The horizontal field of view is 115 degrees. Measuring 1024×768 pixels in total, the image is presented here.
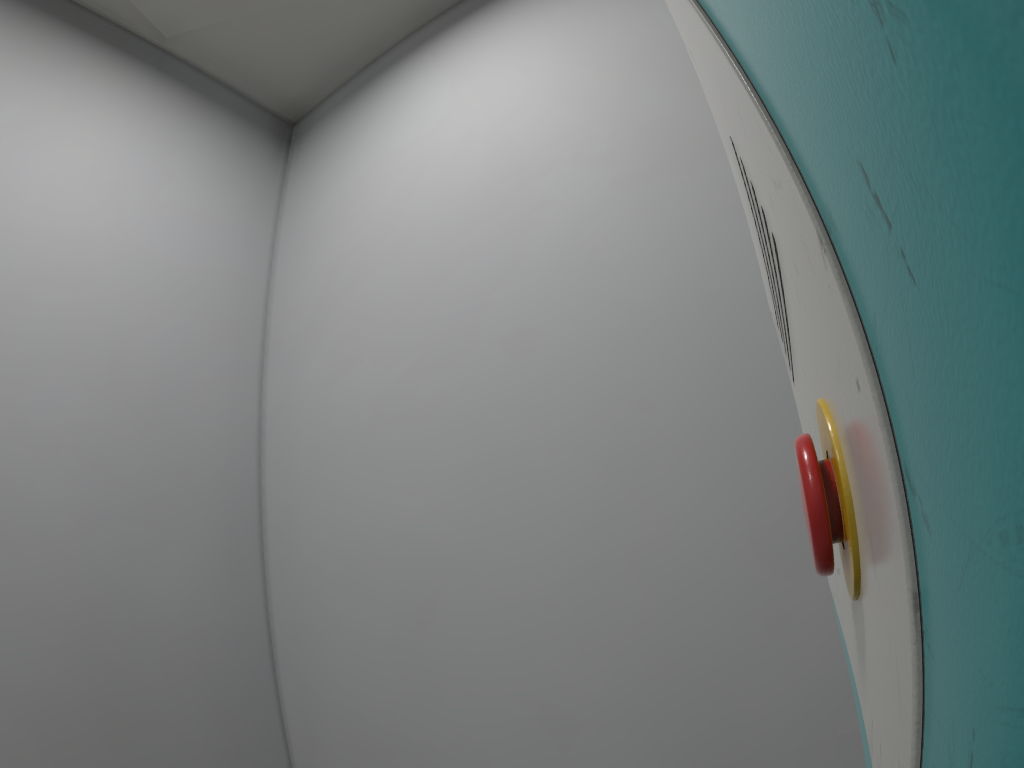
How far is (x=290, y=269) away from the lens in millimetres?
1440

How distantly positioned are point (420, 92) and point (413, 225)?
0.484 meters

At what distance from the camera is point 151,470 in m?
1.023

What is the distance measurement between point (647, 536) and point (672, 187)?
587 millimetres

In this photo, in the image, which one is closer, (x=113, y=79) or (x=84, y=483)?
(x=84, y=483)

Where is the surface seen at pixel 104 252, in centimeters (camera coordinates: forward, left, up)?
(100.6, 106.1, 34.2)

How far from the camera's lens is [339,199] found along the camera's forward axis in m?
1.377

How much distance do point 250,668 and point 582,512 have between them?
1005 millimetres

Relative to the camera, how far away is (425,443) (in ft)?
3.276

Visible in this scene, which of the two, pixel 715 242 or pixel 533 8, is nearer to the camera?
pixel 715 242

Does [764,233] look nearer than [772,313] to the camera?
Yes

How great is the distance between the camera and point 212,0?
110.0 centimetres

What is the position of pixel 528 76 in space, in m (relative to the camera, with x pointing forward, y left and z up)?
(1.076, -0.040, 0.738)

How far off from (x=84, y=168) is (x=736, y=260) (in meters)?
1.581

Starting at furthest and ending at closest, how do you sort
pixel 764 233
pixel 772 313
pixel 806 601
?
pixel 806 601 → pixel 772 313 → pixel 764 233

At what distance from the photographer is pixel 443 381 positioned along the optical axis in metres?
1.006

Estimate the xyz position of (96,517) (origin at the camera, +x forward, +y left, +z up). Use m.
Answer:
(0.864, 0.942, -0.303)

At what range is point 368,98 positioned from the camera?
145.2 cm

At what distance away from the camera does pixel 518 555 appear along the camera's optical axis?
0.838 meters

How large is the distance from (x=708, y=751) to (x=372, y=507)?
80.0cm

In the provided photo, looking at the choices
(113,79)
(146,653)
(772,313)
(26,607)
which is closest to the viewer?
(772,313)

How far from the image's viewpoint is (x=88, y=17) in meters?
0.929

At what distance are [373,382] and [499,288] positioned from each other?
0.366 m
